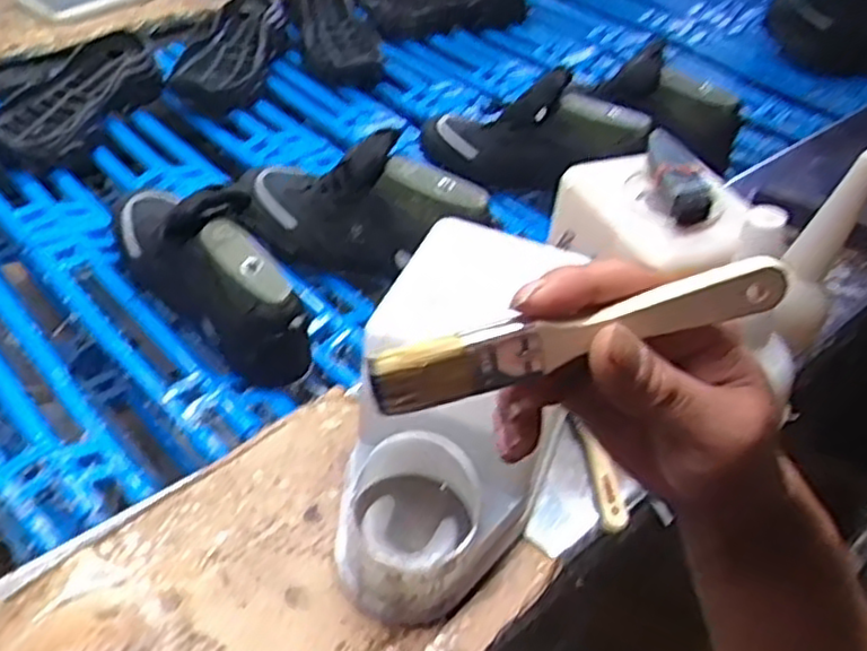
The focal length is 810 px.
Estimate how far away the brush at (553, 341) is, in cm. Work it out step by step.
Edge pixels: (370, 389), (787, 281)
Real size across the line of sight ≈ 15.9 cm
Apparent size = √((787 - 370)² + (389 - 281)²) = 431 px
Depth = focal length · real size / apparent size = 810 · 15.9 / 431 = 29.9 cm
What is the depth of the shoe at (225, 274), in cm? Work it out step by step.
Edge pixels: (165, 191), (269, 388)
Real size across the line of sight ≈ 20.8 cm
Apparent size = √((269 - 165)² + (388 - 191)²) = 223 px
Depth = focal length · real size / apparent size = 810 · 20.8 / 223 = 75.6 cm
